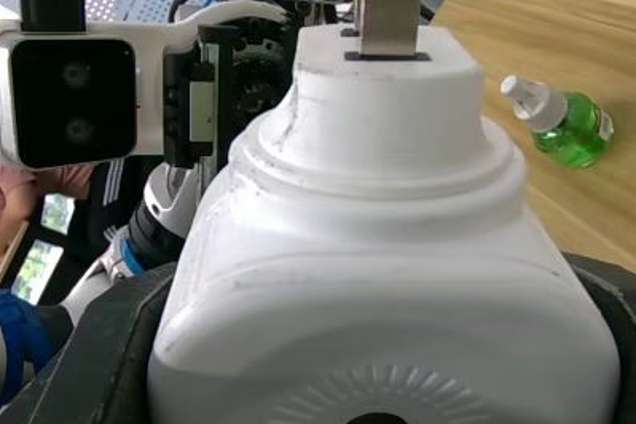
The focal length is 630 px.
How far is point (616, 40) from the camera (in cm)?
45.4
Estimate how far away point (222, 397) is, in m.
0.069
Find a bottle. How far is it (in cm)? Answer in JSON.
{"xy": [571, 128], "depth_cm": 39.8}
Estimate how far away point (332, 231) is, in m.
0.069
